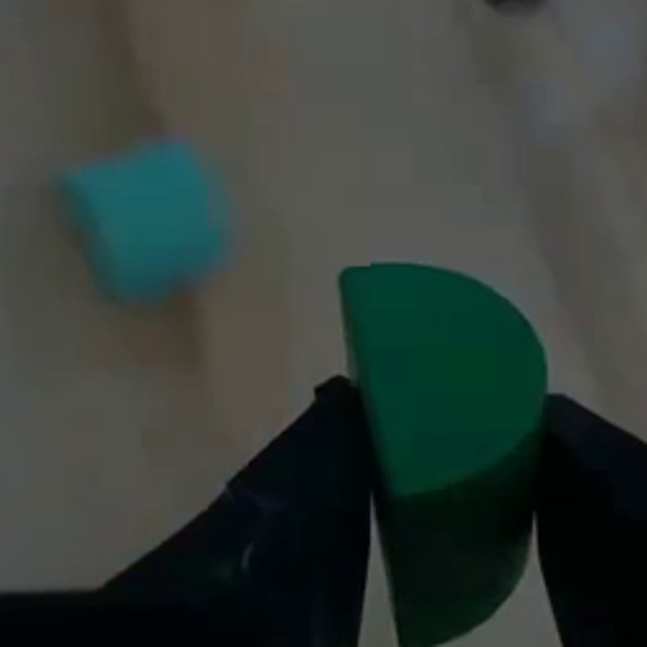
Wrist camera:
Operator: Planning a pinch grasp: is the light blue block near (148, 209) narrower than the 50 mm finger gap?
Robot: yes
